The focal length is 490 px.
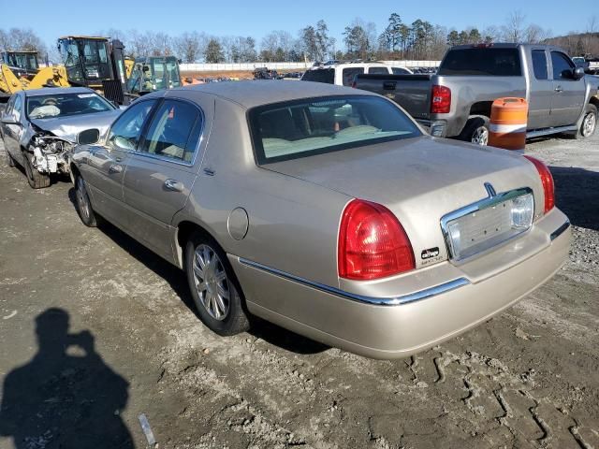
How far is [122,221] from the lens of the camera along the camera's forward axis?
4547 mm

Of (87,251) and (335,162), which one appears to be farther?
(87,251)

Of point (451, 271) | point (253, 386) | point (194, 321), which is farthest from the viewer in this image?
point (194, 321)

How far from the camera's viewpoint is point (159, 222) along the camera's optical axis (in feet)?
12.3

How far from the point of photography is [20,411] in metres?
2.75

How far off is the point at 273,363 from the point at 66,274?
2.63 m

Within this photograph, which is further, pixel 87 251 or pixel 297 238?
pixel 87 251

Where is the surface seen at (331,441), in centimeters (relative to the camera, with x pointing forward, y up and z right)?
(245, -108, 16)

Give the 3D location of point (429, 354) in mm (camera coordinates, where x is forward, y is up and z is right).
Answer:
(3135, -823, 823)

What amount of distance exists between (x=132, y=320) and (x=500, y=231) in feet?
8.83

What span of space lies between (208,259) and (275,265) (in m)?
0.85

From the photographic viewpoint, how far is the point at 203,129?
3.38m

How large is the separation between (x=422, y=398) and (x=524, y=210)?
49.9 inches

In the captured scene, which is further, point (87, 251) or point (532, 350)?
point (87, 251)

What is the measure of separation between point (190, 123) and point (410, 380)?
2.30 m

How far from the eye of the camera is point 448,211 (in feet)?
8.23

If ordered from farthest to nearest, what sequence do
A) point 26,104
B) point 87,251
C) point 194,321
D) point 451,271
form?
1. point 26,104
2. point 87,251
3. point 194,321
4. point 451,271

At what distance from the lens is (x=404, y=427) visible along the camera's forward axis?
2516 mm

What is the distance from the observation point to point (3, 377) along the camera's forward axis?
308 centimetres

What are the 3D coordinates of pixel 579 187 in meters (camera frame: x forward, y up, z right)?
(6.76, 0.51, 3.84)

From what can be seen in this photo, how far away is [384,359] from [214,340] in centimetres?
141

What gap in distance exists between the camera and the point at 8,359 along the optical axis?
328 centimetres

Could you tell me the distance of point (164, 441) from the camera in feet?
8.21
